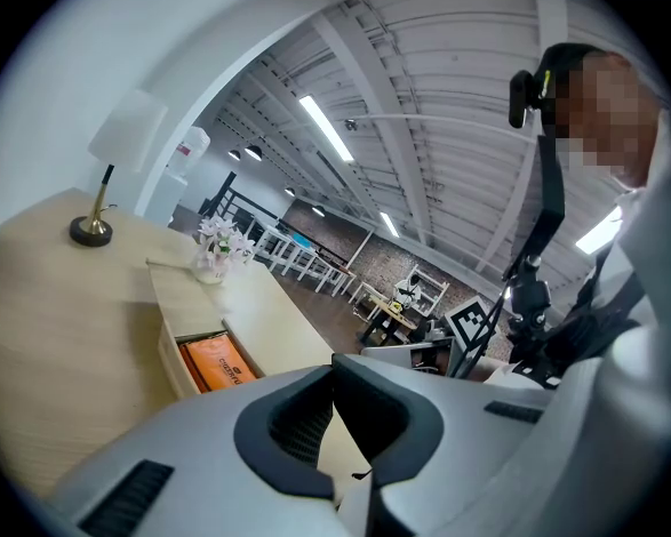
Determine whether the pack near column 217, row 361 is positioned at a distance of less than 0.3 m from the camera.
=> yes
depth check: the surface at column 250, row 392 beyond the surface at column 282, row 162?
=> no
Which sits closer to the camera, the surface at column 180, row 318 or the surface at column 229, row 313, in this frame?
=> the surface at column 180, row 318
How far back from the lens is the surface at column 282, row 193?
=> 4.664 m
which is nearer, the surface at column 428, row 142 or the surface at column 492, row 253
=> the surface at column 428, row 142
